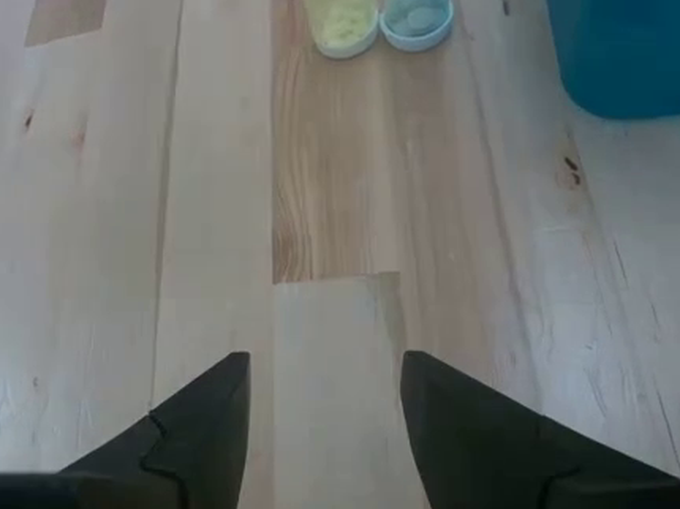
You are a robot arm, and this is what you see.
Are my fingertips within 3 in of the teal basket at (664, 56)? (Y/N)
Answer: N
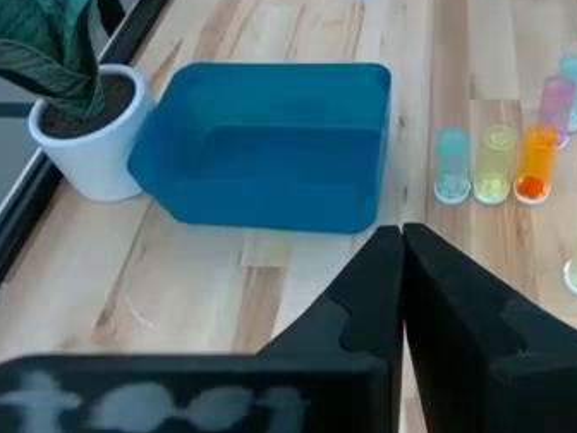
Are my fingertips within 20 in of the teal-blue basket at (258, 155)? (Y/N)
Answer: Y
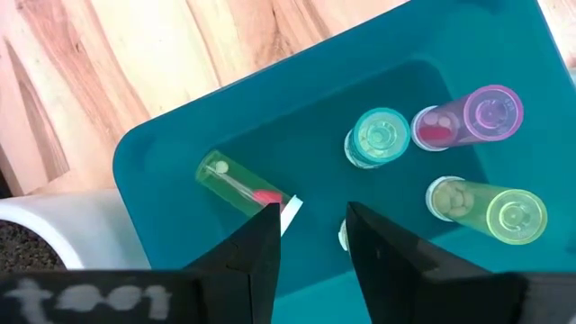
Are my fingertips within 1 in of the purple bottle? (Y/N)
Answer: N
